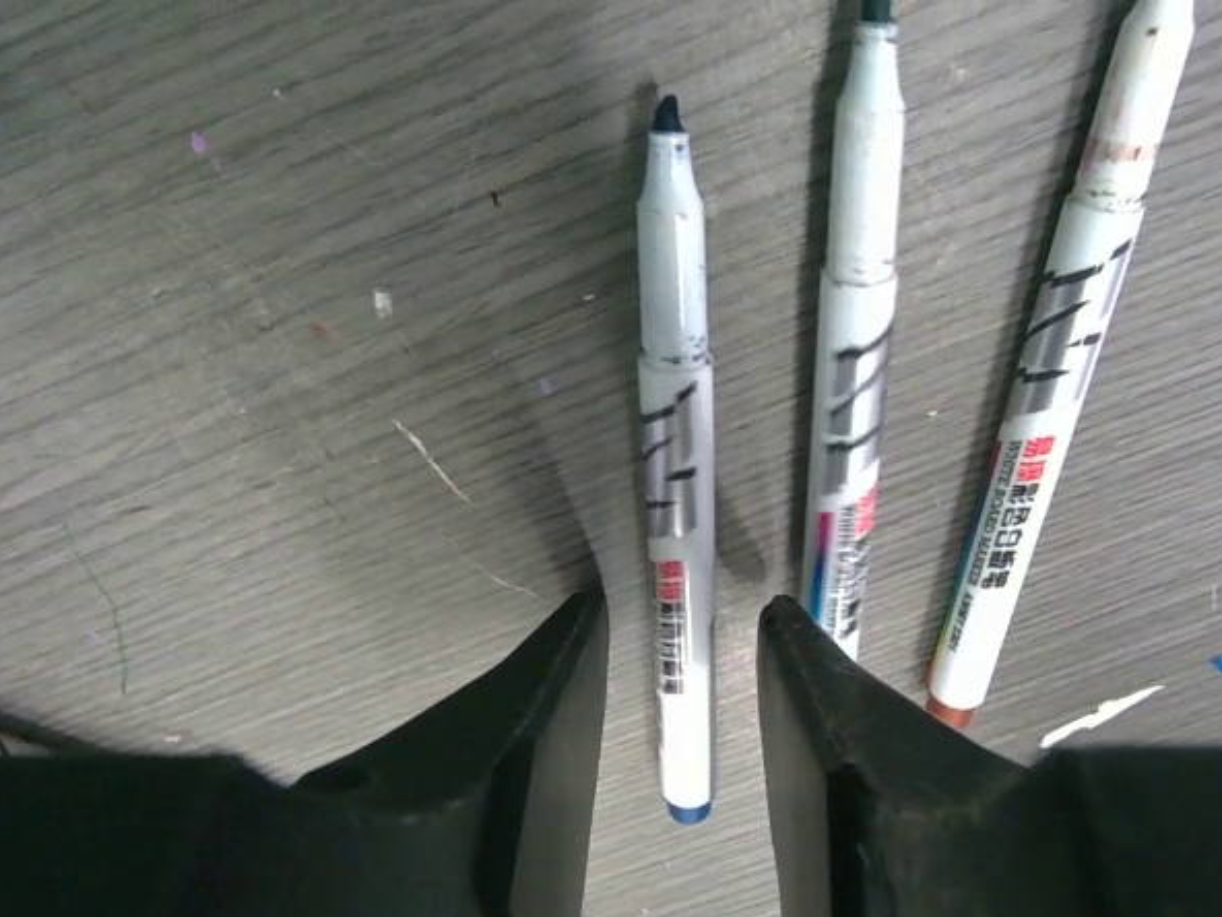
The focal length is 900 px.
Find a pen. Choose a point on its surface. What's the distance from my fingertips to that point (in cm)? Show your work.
Where the fingertips would meet: at (677, 615), depth ≈ 14.9 cm
Pen: at (1103, 205), depth ≈ 11.3 cm
Forward = object depth - fingertip depth = 11.3 - 14.9 = -3.6 cm
Right of the fingertips ≈ 5.5 cm
Down from the fingertips ≈ -5.6 cm
Total distance = sqrt(forward^2 + right^2 + down^2) = sqrt((-3.6)^2 + 5.5^2 + (-5.6)^2) = 8.6 cm
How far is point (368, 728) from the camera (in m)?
0.159
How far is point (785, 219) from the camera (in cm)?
11.6
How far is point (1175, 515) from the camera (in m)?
0.160
